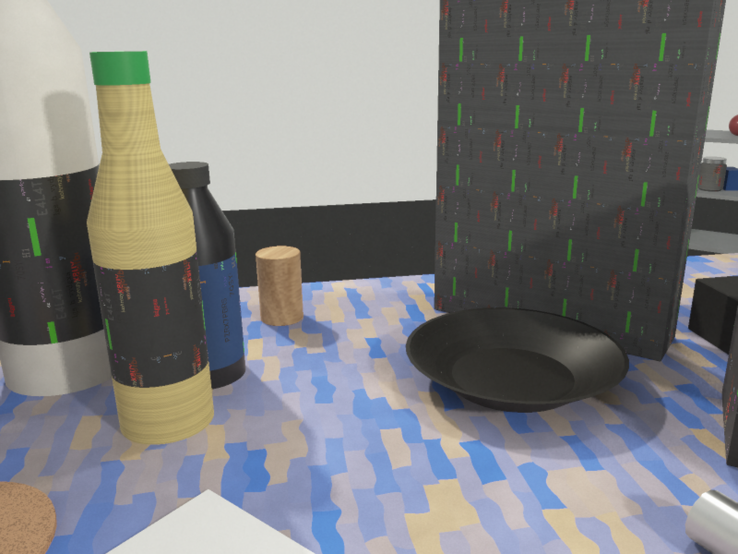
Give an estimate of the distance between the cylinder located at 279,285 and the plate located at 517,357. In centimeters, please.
20.7
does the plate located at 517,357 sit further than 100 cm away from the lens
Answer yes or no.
no
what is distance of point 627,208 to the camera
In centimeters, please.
48.5
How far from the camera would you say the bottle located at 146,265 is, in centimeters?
37.2
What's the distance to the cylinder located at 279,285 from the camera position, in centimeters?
56.7
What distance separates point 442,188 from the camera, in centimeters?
56.9
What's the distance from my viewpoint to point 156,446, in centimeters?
40.8
